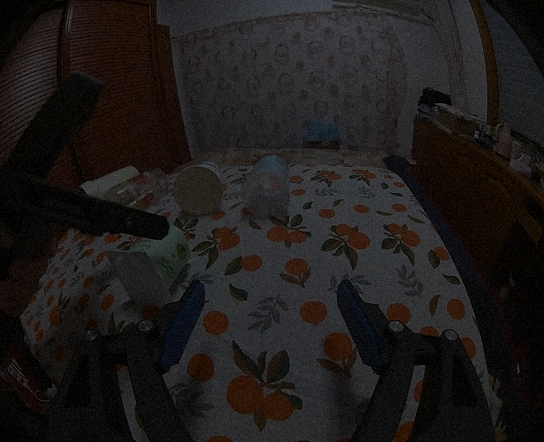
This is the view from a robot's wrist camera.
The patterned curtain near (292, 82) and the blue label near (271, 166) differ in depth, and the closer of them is the blue label.
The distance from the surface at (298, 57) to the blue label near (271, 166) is 6.6 feet.
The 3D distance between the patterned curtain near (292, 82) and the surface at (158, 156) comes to 4.7 feet.
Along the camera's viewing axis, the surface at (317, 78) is 5.3 feet out.
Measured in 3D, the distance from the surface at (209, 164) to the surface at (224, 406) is 1.0 feet.
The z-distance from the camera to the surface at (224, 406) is 0.3 feet.
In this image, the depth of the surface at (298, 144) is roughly 6.7 feet.
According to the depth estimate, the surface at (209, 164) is 1.0 feet from the camera.
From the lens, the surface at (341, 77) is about 5.0 feet away.
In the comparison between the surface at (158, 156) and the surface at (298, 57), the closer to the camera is the surface at (158, 156).
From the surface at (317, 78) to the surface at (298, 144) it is 2.4 feet.
